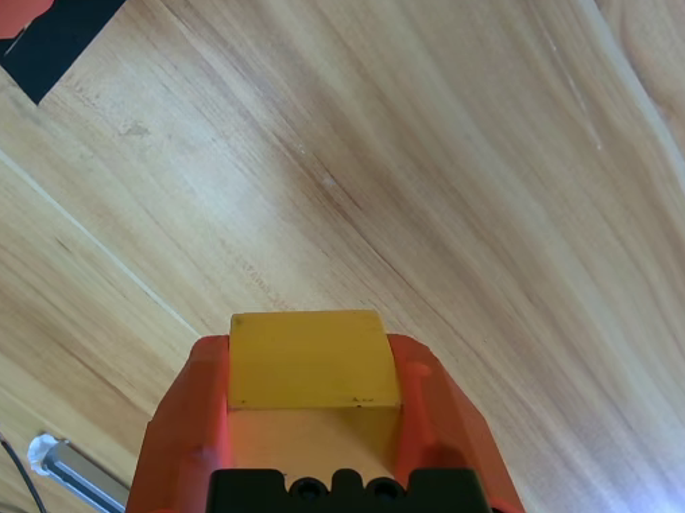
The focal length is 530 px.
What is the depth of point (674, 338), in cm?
26.2
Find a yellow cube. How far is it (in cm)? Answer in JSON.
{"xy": [312, 361], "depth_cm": 13.1}
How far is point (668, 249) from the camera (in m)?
0.240
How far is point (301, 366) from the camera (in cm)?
13.0
